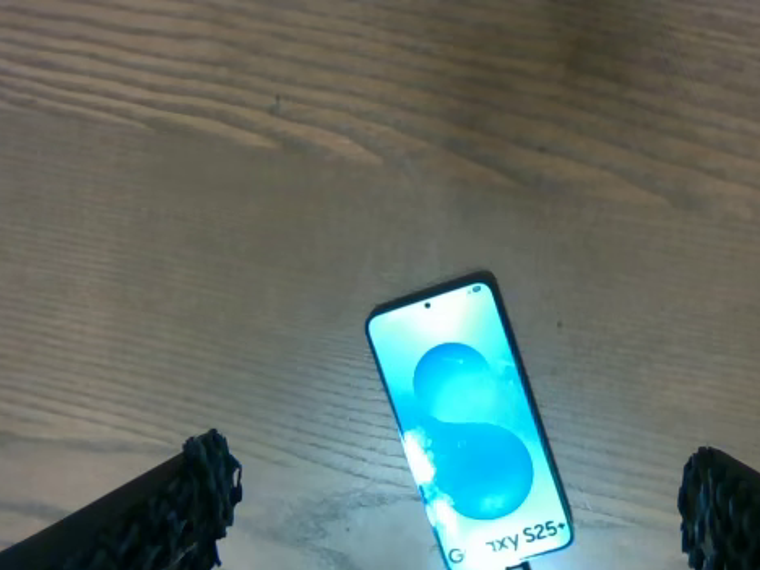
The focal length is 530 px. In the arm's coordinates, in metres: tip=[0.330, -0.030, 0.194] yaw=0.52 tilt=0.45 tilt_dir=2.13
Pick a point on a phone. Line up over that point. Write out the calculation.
Phone: at (447, 358)
Spot straight below the gripper: (462, 350)
Offset right in the picture ≈ -0.008 m
Offset up in the picture ≈ -0.004 m
Picture right, in the arm's axes = (cos(yaw), sin(yaw)) = (cos(0.52), sin(0.52)) = (0.868, 0.497)
Picture up, in the arm's axes = (-sin(yaw), cos(yaw)) = (-0.497, 0.868)
Move = offset right × picture right + offset up × picture up = -0.008 × (0.868, 0.497) + (-0.004) × (-0.497, 0.868) = (-0.005, -0.007) m
Target = tip + move = (0.330, -0.030) + (-0.005, -0.007) = (0.325, -0.037) m
Distance to move = √((-0.005)² + (-0.007)²) = 0.009 m
Already lined up (within 0.02 m)? 0.009 < 0.02, so yes
